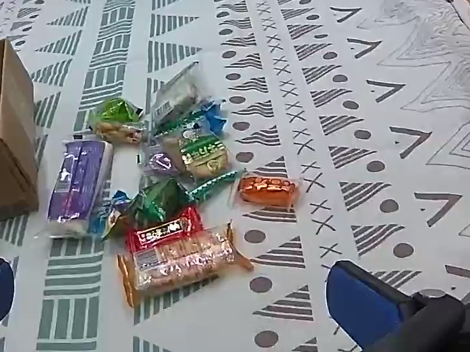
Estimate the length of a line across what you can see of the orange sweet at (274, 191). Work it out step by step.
Actual size ≈ 5.3 cm
Endpoints: (236, 189), (297, 193)
Apparent size = √((297 - 236)² + (193 - 189)²) = 61 px
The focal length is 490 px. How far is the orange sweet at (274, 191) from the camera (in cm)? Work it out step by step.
Depth = focal length × actual size / apparent size = 490 × 5.3 / 61 = 42.6 cm
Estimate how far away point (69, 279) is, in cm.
41.0
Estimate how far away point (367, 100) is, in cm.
48.7
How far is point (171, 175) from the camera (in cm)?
46.0
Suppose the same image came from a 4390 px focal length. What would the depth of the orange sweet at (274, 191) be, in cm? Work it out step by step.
Depth = focal length × actual size / apparent size = 4390 × 5.3 / 61 = 381.4 cm
